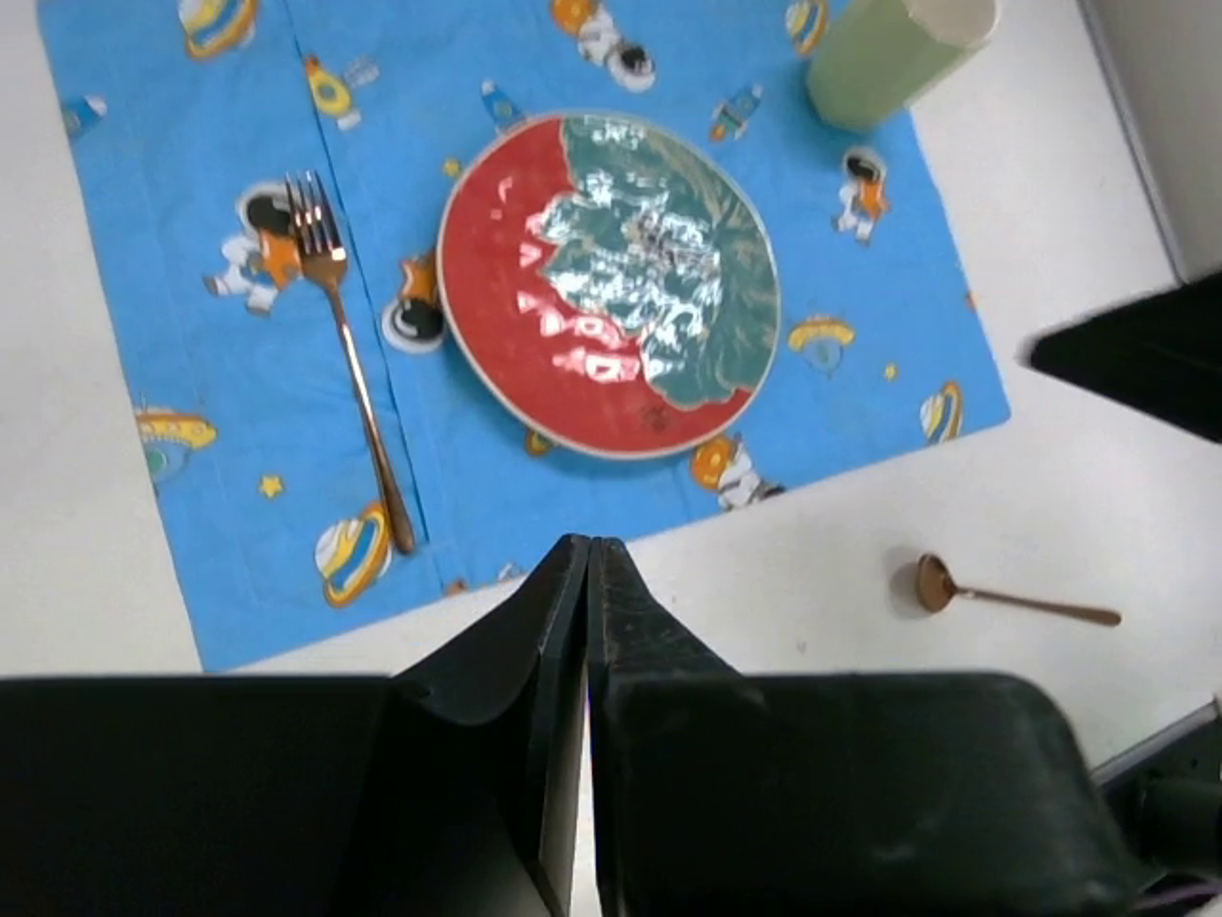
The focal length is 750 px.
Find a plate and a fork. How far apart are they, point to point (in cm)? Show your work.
Plate: pixel (608, 272), depth ≈ 46.0 cm
Fork: pixel (316, 234), depth ≈ 41.4 cm
Gap in the image plane ≈ 16.3 cm
Depth gap = 46.0 - 41.4 = 4.6 cm
Total distance = √(gap in the image plane² + depth gap²) = √(16.3² + 4.6²) = 16.9 cm
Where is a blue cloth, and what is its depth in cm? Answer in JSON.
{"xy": [188, 106], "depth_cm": 40.3}
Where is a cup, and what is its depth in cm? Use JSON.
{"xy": [888, 48], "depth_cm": 47.3}
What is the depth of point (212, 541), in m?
0.375
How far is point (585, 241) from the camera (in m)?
0.456
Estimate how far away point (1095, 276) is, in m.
0.624
